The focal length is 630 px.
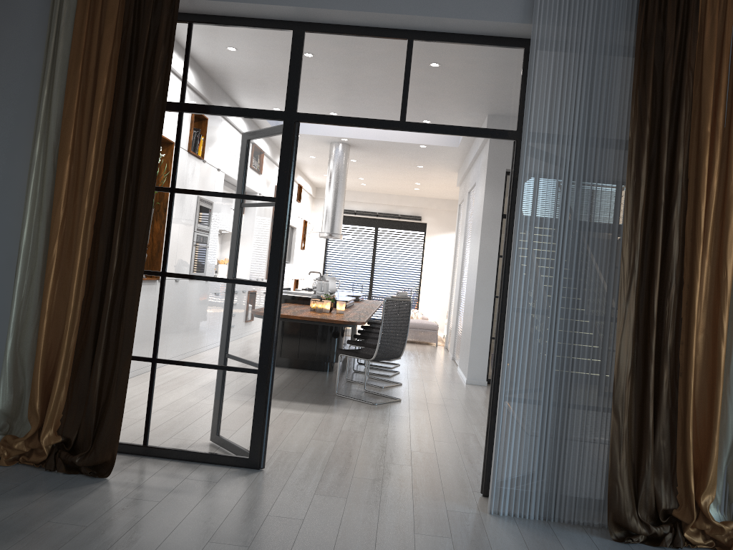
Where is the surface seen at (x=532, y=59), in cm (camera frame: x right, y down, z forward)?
(92, -110, 351)

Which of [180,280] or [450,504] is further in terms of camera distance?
[180,280]

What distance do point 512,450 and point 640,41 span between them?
2294 mm

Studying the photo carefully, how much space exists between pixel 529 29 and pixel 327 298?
144 inches

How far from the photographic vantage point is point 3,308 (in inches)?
145

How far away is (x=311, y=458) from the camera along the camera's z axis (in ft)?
13.5

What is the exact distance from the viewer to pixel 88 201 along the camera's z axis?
3546 millimetres

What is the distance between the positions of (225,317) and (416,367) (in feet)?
17.9

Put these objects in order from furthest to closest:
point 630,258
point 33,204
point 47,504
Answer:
point 33,204 > point 630,258 > point 47,504

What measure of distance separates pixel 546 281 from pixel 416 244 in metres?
13.2

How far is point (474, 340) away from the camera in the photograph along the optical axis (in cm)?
785

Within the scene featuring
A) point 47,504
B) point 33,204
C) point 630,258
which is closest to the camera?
point 47,504

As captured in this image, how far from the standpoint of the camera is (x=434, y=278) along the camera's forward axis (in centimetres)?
1624

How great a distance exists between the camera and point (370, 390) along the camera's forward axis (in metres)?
6.73

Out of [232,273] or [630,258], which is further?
[232,273]

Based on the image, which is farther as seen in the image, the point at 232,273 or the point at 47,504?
the point at 232,273

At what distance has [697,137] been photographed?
11.2 feet

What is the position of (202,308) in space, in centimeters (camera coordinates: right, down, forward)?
(-99, 30, 383)

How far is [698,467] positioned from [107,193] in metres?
3.50

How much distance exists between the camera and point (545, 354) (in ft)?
11.3

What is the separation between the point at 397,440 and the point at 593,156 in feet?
8.32

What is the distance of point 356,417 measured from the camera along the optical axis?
5.39 metres

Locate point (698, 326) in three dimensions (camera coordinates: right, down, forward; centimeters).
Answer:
(175, 36, 335)
